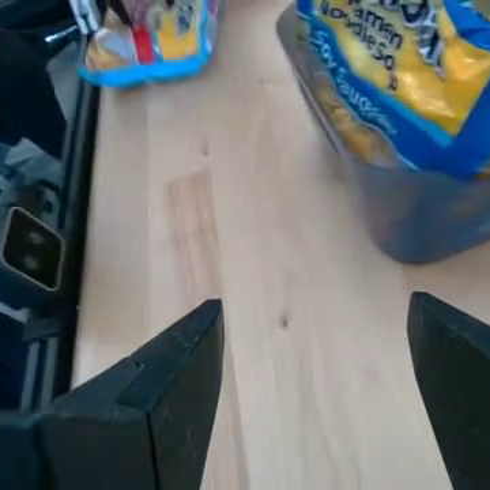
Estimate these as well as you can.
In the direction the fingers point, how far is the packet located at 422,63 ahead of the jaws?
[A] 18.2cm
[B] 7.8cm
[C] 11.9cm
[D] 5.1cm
[B]
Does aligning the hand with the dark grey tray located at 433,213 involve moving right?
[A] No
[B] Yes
[B]
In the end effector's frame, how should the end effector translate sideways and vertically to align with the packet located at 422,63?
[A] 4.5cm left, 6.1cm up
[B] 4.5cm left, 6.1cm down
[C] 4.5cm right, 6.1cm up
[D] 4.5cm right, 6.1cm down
[C]
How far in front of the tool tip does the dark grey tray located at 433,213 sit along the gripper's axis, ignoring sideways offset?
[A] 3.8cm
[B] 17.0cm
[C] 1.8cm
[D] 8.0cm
[D]
